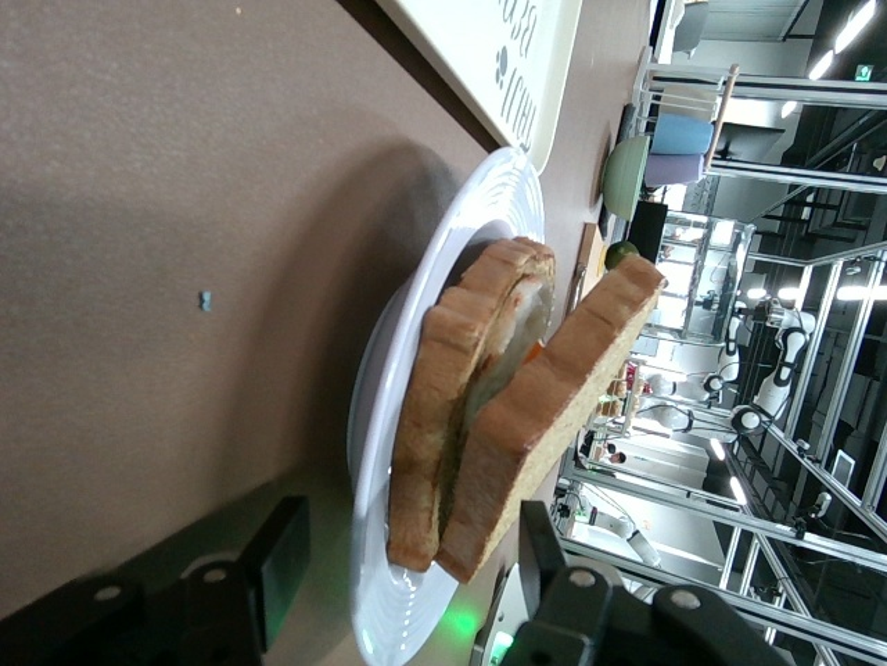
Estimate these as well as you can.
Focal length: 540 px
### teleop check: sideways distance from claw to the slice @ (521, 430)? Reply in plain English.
The lateral shift required before the jaws line up with the slice @ (521, 430) is 3.3 centimetres right.

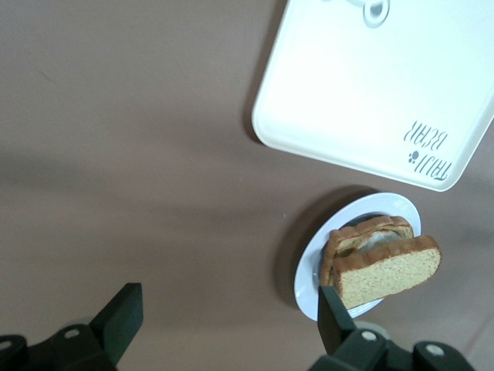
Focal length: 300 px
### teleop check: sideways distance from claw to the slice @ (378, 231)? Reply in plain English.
The lateral shift required before the jaws line up with the slice @ (378, 231) is 18.1 centimetres right.

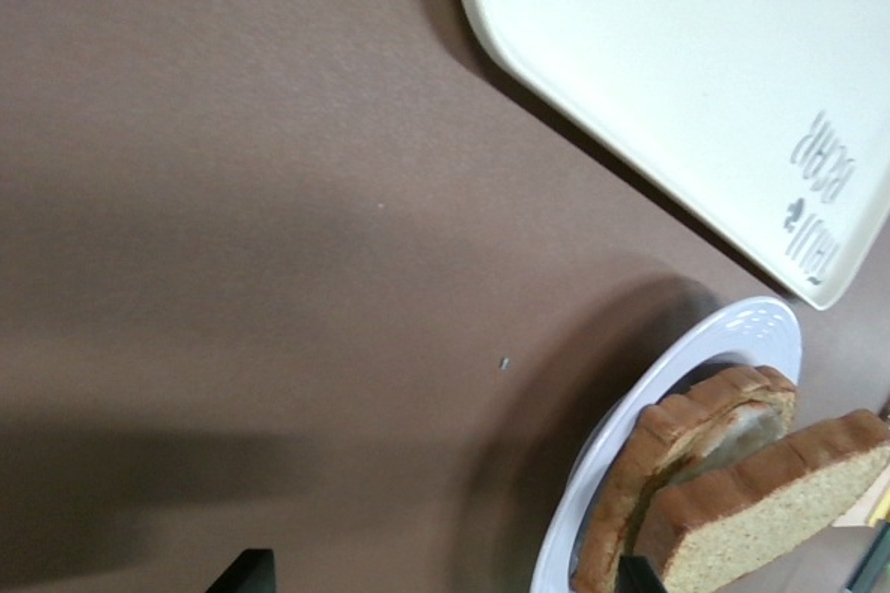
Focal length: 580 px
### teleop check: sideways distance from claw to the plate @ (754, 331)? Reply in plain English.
The lateral shift required before the jaws line up with the plate @ (754, 331) is 14.0 centimetres right.

